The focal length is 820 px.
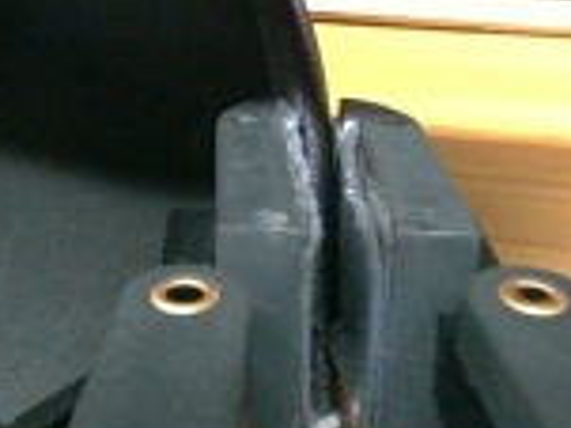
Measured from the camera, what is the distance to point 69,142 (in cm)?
16.5

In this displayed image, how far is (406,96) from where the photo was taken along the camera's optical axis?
0.755 ft

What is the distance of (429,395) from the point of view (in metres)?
0.083

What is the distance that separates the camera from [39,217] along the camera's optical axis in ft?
0.520

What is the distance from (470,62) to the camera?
0.803 feet

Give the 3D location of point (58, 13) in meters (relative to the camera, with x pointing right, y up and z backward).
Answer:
(-0.050, 0.044, -0.174)

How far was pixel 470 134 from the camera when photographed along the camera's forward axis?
0.214 metres

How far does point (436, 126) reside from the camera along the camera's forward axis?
8.58 inches

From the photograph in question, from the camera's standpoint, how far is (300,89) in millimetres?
111

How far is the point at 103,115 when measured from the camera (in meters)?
0.167
